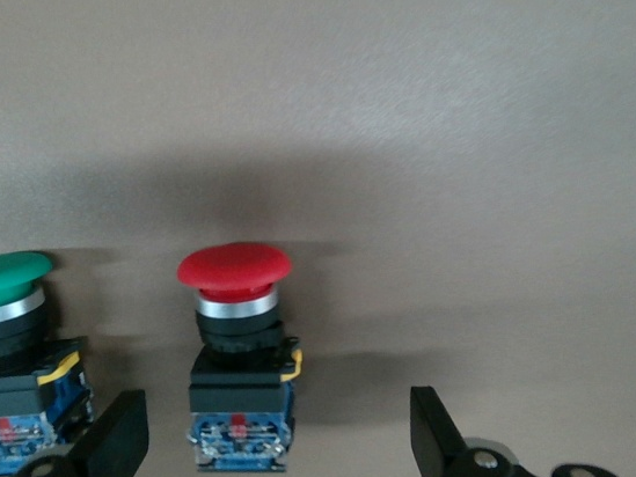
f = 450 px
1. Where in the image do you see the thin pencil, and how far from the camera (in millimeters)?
This photo doesn't show any thin pencil.
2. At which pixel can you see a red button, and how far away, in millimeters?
(234, 346), 158 mm
